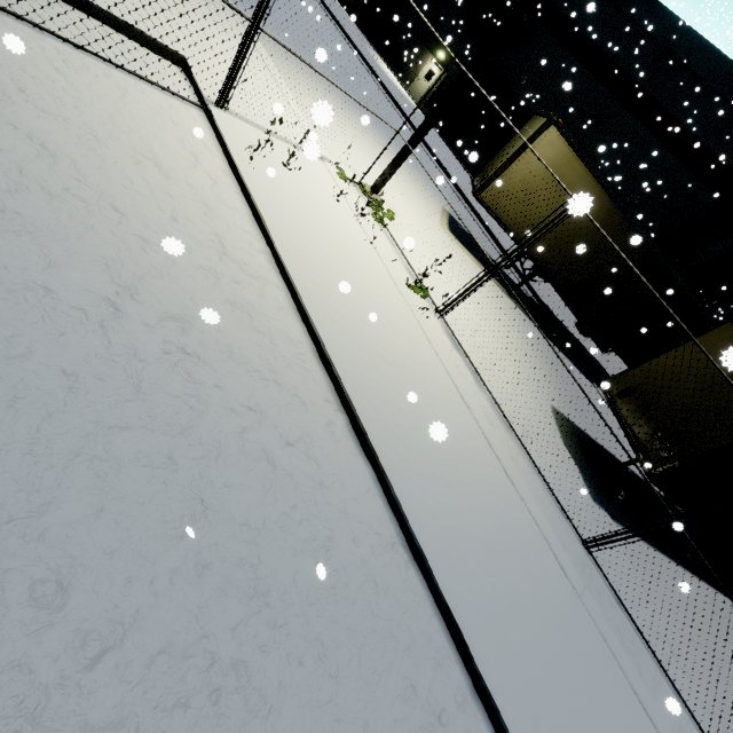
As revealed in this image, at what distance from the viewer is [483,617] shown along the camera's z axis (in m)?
3.66

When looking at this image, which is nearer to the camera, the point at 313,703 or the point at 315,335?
the point at 313,703

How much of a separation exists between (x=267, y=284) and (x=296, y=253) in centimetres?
80

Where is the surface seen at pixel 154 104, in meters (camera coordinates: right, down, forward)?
(-2.93, -3.61, 5.05)

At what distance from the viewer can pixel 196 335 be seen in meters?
3.45

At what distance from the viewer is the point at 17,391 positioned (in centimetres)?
232

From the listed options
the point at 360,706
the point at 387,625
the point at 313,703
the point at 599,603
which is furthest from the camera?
the point at 599,603

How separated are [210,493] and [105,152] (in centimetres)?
383

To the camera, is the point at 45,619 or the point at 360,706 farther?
the point at 360,706

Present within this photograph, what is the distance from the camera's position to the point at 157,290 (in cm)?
343

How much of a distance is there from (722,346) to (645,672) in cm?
599

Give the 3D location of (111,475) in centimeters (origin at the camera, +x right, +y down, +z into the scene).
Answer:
(-168, 72, 241)

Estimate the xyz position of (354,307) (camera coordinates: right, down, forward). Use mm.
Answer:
(-173, -849, 5277)

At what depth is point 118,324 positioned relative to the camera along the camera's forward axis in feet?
9.84

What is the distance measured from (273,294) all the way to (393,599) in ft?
11.5

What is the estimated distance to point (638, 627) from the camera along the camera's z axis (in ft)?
19.2

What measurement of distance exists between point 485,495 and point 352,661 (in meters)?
2.72

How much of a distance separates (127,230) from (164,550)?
2.96m

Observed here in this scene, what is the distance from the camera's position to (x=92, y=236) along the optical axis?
3.28 meters

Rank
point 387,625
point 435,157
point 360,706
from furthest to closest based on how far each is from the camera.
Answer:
point 435,157
point 387,625
point 360,706

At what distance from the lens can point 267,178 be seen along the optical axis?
5.69 meters

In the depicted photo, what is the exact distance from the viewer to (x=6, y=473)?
208cm

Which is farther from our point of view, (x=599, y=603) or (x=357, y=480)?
(x=599, y=603)
